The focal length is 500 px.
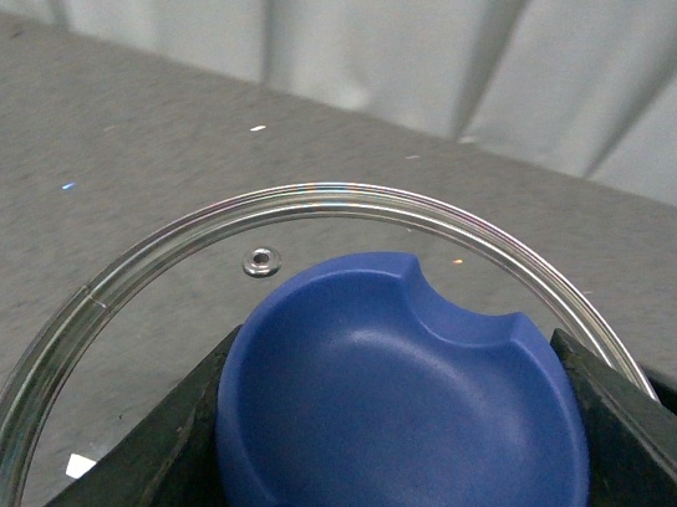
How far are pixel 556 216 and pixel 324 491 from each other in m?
0.39

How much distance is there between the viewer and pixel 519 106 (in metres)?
0.41

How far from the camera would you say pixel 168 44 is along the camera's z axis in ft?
1.54

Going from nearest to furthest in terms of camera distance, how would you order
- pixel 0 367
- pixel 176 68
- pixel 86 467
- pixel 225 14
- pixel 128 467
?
pixel 128 467 < pixel 86 467 < pixel 0 367 < pixel 225 14 < pixel 176 68

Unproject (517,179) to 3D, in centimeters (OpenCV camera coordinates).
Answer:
(15.9, -6.6, 43.8)

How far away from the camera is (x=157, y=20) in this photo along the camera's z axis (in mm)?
457

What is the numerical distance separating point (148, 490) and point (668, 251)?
460 mm

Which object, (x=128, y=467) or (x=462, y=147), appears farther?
(x=462, y=147)

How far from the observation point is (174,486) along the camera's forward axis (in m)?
0.07

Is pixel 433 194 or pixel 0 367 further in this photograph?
pixel 433 194

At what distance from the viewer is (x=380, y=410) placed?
8.1 centimetres

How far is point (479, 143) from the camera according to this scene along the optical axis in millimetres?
456

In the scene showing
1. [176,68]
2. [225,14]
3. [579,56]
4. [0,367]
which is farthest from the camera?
[176,68]

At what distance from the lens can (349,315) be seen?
86mm

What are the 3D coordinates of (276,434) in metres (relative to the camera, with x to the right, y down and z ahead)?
(-0.009, 0.027, 0.075)

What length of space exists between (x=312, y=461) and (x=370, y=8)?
1.305ft

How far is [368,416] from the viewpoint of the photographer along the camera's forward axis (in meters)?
0.08

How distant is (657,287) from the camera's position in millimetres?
379

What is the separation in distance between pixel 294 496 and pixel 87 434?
0.22 metres

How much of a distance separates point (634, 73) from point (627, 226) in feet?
0.41

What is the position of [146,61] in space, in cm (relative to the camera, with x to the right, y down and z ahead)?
(-18.2, -18.2, 47.2)

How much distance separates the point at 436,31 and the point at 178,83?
0.23 meters

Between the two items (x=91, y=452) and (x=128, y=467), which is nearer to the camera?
(x=128, y=467)
